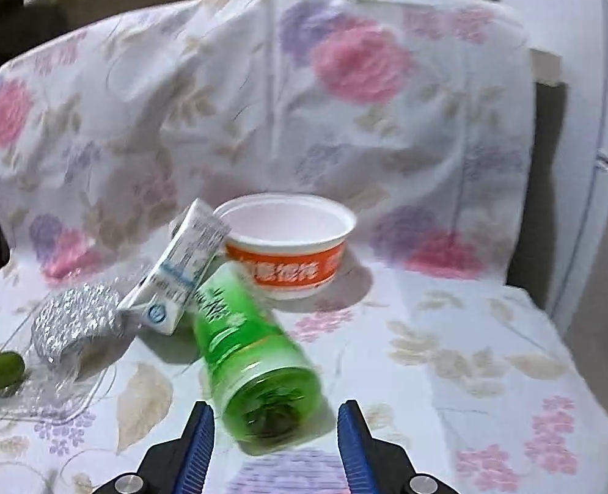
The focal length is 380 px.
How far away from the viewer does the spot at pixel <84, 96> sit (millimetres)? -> 397 millimetres.
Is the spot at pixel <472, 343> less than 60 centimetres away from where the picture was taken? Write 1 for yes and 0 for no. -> 1
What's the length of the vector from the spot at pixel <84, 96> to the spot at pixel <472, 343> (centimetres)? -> 52.0 centimetres.
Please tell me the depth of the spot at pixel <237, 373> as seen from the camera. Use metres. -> 0.205 metres.
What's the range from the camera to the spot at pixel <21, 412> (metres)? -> 0.224 metres.
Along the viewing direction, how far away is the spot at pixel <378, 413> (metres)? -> 0.245 metres.
